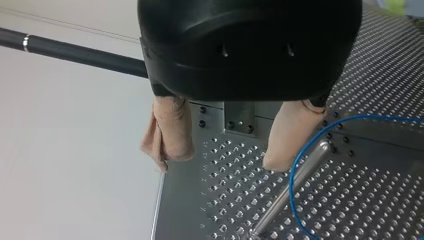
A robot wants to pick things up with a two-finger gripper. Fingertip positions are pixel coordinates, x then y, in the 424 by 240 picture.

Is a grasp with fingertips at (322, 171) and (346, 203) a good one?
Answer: No

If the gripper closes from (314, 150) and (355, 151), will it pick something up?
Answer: No

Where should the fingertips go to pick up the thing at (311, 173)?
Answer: [[288, 170], [328, 170]]

